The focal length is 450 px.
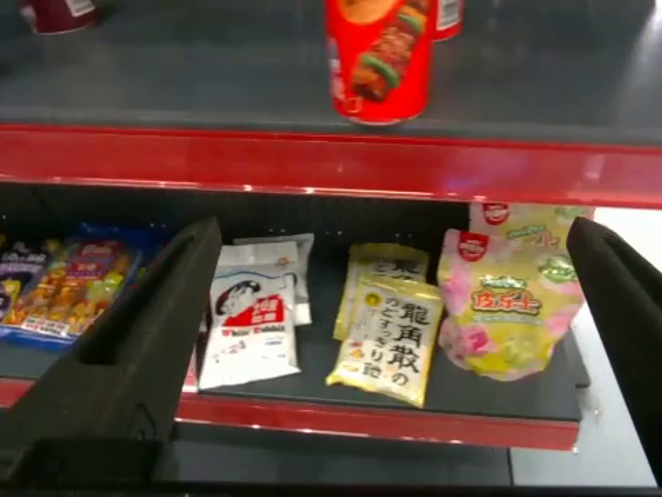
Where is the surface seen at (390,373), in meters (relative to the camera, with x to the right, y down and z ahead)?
(0.082, 0.169, 0.611)

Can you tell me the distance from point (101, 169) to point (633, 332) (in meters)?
0.336

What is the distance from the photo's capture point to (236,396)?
2.058 ft

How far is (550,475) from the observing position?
99.0 cm

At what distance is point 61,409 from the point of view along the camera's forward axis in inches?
2.79

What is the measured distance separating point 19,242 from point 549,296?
2.931ft

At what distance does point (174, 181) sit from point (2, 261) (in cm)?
68.5

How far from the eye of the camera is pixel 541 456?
1.024 m

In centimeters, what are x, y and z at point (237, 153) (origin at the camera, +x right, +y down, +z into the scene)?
(-6.1, -6.3, 31.1)

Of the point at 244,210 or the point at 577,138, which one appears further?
the point at 244,210

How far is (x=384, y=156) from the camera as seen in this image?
29.5 centimetres

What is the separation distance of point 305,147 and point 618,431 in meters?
1.155

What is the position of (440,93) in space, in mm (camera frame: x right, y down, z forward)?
(80, -112, 326)

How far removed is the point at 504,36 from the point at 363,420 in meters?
0.486

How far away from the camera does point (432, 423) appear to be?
598 mm

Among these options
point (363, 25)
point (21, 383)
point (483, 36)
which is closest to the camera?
point (363, 25)

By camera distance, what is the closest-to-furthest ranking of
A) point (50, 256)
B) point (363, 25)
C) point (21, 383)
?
point (363, 25) → point (21, 383) → point (50, 256)

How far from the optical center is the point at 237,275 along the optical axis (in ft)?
2.311

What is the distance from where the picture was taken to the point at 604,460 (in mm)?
1020

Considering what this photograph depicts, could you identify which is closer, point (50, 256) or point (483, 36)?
point (483, 36)

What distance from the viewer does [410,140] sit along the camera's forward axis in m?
0.290

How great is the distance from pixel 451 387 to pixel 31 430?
60.3cm

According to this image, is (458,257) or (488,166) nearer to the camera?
(488,166)
